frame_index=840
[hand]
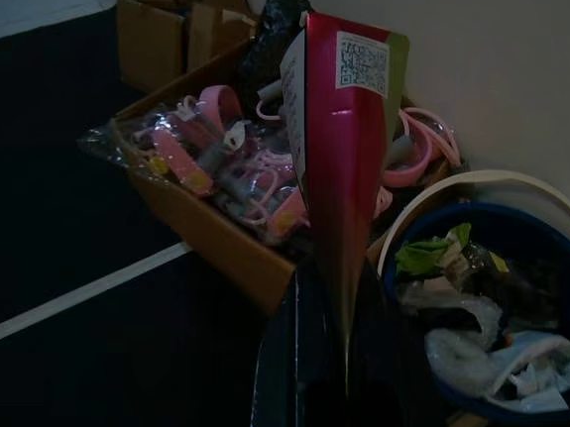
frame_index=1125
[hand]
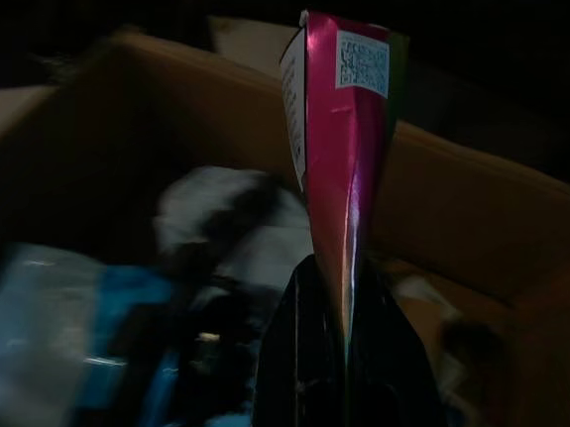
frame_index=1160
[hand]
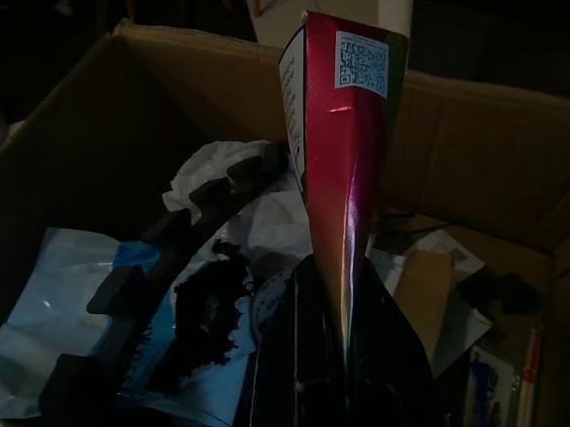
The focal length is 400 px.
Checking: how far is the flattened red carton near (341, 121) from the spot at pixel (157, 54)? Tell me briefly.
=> I'd say 0.349 metres.
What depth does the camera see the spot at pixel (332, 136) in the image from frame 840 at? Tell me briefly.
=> Maybe 0.087 metres.
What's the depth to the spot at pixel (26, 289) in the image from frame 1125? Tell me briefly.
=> It's 0.310 metres away.
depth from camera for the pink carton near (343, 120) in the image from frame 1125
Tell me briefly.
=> It's about 0.084 metres away.
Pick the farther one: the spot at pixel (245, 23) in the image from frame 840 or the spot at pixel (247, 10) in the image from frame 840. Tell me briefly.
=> The spot at pixel (247, 10) in the image from frame 840 is the farther one.
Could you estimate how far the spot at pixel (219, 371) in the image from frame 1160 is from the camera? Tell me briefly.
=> Looks like 0.254 metres.
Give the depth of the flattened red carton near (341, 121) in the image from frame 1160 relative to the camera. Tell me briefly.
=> About 0.084 metres.
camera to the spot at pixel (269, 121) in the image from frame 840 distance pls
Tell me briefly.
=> The camera is 0.689 metres from the spot at pixel (269, 121) in the image from frame 840.
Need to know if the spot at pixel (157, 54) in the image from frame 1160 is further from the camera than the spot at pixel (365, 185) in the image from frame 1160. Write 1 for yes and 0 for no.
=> 1
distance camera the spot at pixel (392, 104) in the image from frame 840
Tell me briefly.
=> Roughly 0.095 metres from the viewpoint.
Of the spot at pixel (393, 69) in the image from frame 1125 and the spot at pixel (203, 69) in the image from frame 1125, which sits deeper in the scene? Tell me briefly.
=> the spot at pixel (203, 69) in the image from frame 1125
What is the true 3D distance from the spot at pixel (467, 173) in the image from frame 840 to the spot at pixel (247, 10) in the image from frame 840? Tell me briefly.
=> Best guess: 0.865 metres.
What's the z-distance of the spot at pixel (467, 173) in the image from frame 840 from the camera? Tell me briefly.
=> I'd estimate 0.543 metres.
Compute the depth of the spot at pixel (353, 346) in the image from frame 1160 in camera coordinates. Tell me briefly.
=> That's 0.069 metres.
